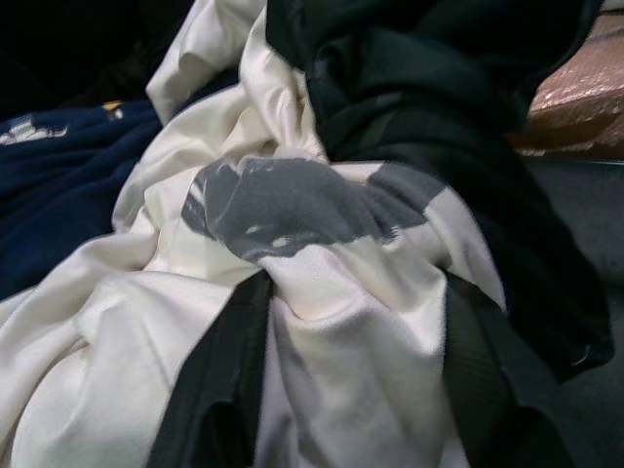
Checking: how far is the surface at (x=6, y=321) from my camera right now?
A. 124mm B. 216mm C. 71mm D. 378mm
Answer: A. 124mm
Checking: how far is the surface at (x=267, y=48) from my camera right now?
A. 181mm B. 124mm
Answer: A. 181mm
Checking: how far is the surface at (x=278, y=126) from my camera right now?
A. 163mm B. 283mm
Answer: A. 163mm
Checking: how far is the surface at (x=393, y=129) from my camera right now?
A. 36mm B. 69mm C. 130mm D. 19mm
Answer: C. 130mm
Checking: how far is the surface at (x=426, y=435) from my camera right now?
A. 153mm B. 91mm
Answer: B. 91mm
